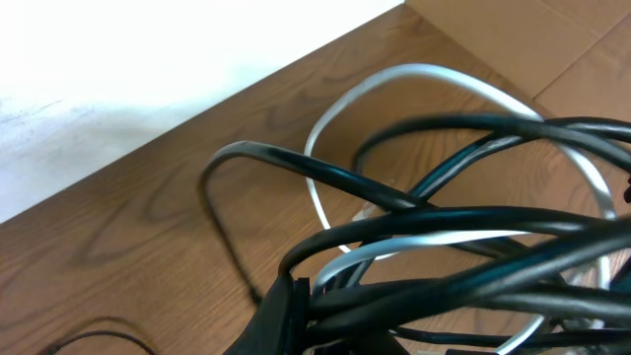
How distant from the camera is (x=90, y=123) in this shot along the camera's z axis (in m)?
0.400

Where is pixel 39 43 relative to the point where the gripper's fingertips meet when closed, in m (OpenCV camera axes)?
(-0.260, -0.159, 0.203)

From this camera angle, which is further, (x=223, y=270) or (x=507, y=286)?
(x=223, y=270)

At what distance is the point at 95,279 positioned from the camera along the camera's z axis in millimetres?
398

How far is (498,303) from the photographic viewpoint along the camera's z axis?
69 mm

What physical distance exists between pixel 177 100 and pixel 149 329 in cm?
32.0

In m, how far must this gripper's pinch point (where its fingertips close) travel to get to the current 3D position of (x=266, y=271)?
0.371

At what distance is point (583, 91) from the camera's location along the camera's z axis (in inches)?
27.15

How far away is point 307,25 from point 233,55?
17.4 centimetres

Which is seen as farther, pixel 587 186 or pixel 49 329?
pixel 587 186

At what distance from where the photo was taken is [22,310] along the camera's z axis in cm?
36.9

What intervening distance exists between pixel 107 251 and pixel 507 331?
22.79 inches

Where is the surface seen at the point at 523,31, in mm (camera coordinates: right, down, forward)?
(452, -324, 699)

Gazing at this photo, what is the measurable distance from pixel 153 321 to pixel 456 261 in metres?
0.447

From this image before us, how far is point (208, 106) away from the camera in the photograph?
0.555 meters

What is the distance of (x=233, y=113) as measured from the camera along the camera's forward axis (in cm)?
56.2

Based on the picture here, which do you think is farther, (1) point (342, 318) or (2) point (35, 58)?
(2) point (35, 58)

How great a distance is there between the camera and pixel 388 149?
597mm

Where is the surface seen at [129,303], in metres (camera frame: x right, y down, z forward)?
(-0.234, 0.156, 0.394)

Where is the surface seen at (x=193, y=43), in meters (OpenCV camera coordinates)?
(-0.169, -0.182, 0.433)

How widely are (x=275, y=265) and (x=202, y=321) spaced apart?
0.378ft

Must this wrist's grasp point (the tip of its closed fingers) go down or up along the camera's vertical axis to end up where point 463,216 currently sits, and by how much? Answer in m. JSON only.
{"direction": "up", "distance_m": 0.024}

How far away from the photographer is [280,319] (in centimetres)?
6.6

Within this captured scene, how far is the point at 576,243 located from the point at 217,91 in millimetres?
550

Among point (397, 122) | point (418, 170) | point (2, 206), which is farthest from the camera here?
point (397, 122)

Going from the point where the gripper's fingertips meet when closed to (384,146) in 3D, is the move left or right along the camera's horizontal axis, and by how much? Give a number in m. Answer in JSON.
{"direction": "right", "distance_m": 0.124}

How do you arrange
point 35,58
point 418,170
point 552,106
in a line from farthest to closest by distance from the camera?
point 552,106
point 418,170
point 35,58
